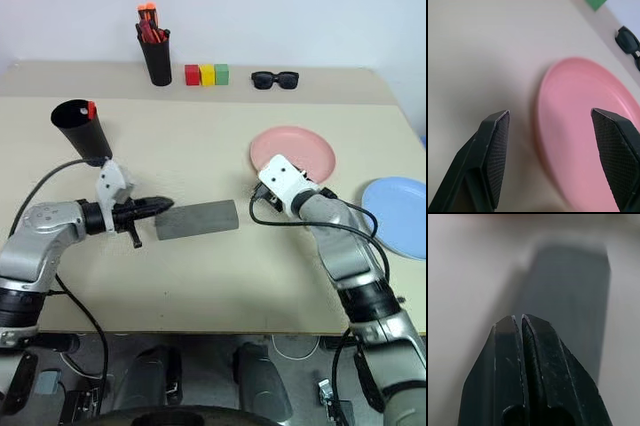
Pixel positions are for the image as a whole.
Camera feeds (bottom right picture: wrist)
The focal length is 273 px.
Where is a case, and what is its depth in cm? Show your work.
Pixel: (569, 300)
Endpoints: (514, 304), (606, 315)
Size in the image = sqrt((606 - 514)^2 + (315 - 304)^2) = 93 px
Actual size: about 6.3 cm
Depth = focal length * actual size / size in the image = 273 * 6.3 / 93 = 18.5 cm
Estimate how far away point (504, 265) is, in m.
0.227
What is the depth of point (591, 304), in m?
0.185
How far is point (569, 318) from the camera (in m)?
0.173
